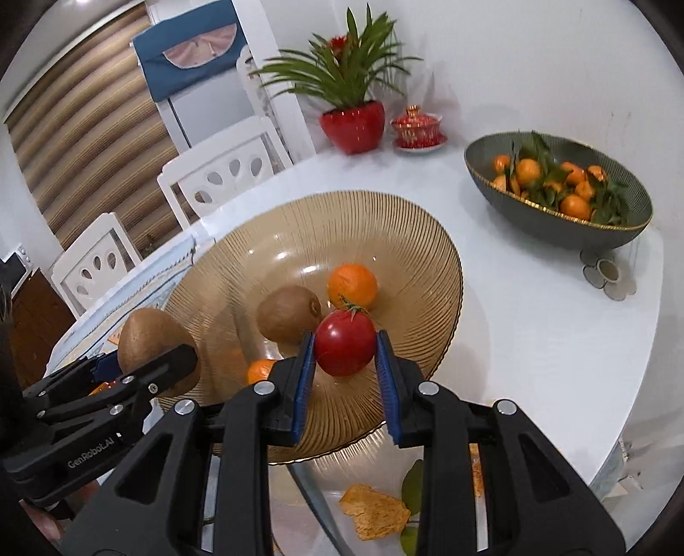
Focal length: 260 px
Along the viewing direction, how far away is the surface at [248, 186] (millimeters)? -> 699
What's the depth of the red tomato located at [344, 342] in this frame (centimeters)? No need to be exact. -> 11
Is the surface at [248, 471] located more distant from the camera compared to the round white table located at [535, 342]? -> nope
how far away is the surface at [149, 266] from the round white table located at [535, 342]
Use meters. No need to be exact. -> 0.68
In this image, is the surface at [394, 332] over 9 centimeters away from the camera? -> yep
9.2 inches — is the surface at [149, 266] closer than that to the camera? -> nope
